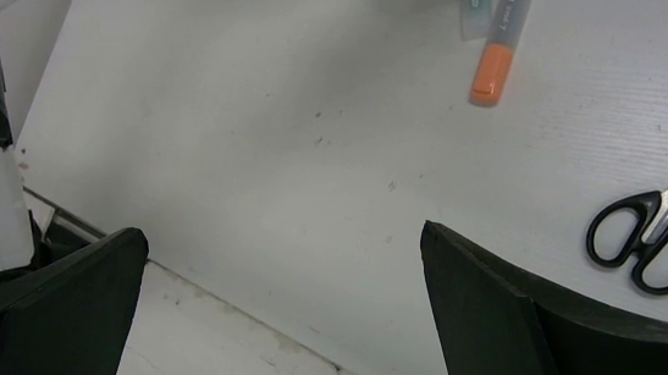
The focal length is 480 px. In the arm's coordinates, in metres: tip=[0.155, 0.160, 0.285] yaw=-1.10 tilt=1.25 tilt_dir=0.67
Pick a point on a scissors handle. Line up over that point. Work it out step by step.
Scissors handle: at (645, 203)
Going straight down, the gripper lands at: (473, 292)
Gap right in the picture ~ 0.119 m
Gap up in the picture ~ 0.051 m
Picture right, in the arm's axes = (cos(yaw), sin(yaw)) = (cos(-1.10), sin(-1.10)) = (0.454, -0.891)
Picture up, in the arm's axes = (-sin(yaw), cos(yaw)) = (0.891, 0.454)
Move = gap right * picture right + gap up * picture up = 0.119 * (0.454, -0.891) + 0.051 * (0.891, 0.454) = (0.099, -0.083) m
Target = tip + move = (0.155, 0.160) + (0.099, -0.083) = (0.254, 0.077) m
Length of the move = sqrt(0.099**2 + (-0.083)**2) = 0.129 m
Lined up before moving (within 0.02 m)? 0.129 >= 0.02, so no
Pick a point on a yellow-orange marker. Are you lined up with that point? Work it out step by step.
Yellow-orange marker: at (512, 10)
Going straight down, the gripper lands at: (473, 292)
Gap right in the picture ~ 0.061 m
Gap up in the picture ~ 0.219 m
Picture right, in the arm's axes = (cos(yaw), sin(yaw)) = (cos(-1.10), sin(-1.10)) = (0.454, -0.891)
Picture up, in the arm's axes = (-sin(yaw), cos(yaw)) = (0.891, 0.454)
Move = gap right * picture right + gap up * picture up = 0.061 * (0.454, -0.891) + 0.219 * (0.891, 0.454) = (0.223, 0.045) m
Target = tip + move = (0.155, 0.160) + (0.223, 0.045) = (0.378, 0.205) m
Length of the move = sqrt(0.223**2 + 0.045**2) = 0.227 m
Lined up (within 0.02 m)? 0.227 >= 0.02, so no
